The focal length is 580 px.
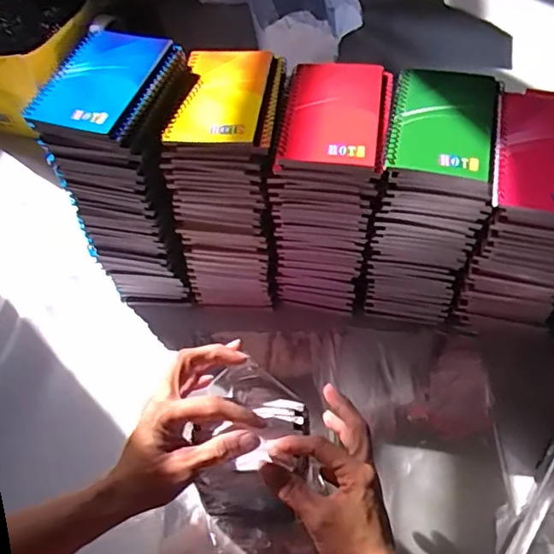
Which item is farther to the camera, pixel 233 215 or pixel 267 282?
pixel 267 282

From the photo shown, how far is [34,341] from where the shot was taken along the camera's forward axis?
0.645 meters

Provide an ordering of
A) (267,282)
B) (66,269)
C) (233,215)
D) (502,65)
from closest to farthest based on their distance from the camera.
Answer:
(233,215)
(267,282)
(66,269)
(502,65)

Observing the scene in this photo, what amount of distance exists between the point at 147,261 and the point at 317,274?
18.0 cm

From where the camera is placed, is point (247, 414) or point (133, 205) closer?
point (247, 414)

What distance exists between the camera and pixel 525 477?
0.549 meters

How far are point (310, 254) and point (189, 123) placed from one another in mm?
174

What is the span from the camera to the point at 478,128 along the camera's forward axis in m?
0.484

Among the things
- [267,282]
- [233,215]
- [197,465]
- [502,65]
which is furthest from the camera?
[502,65]

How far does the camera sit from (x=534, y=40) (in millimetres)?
923

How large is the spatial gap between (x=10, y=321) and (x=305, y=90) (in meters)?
0.417

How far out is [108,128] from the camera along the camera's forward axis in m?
0.471

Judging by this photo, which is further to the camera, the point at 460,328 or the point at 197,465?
the point at 460,328

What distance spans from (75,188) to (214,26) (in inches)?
25.55

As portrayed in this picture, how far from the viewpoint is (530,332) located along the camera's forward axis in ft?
2.021

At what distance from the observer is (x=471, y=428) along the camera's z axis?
711 mm

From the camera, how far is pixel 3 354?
0.636 meters

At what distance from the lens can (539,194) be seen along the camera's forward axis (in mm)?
437

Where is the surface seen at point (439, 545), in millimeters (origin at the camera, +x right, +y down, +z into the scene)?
(146, 240, 518)

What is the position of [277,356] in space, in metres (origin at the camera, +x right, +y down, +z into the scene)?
(0.000, 0.091, 0.659)

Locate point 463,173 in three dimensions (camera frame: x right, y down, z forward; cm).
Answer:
(14.9, -8.2, 46.0)

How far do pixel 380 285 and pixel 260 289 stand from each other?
0.423 ft

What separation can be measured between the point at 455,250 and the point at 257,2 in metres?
0.480
